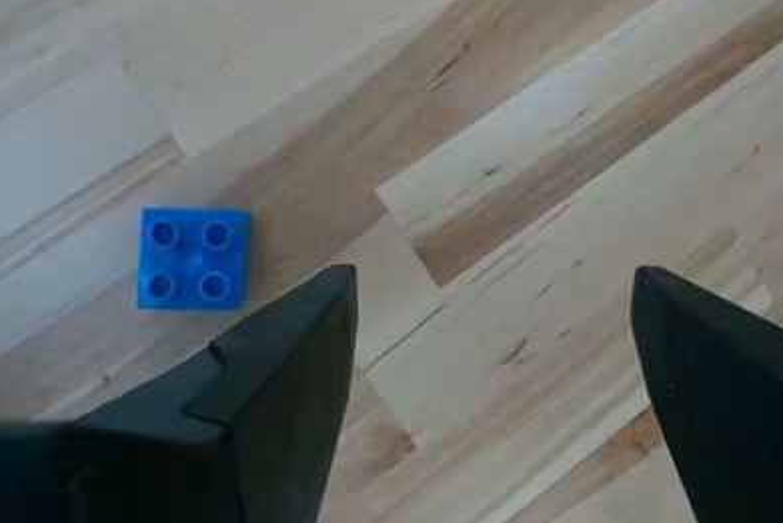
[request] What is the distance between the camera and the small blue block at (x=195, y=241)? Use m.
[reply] 0.202 meters
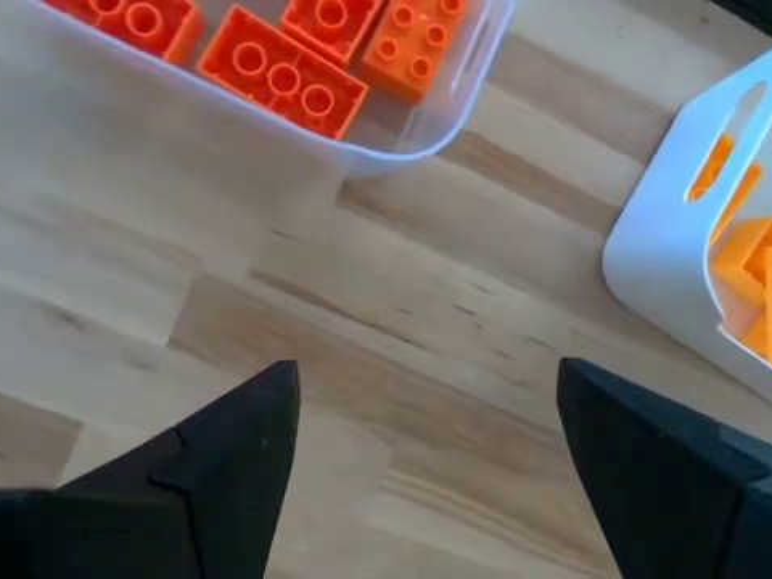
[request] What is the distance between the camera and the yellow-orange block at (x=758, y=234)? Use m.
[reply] 0.256 meters
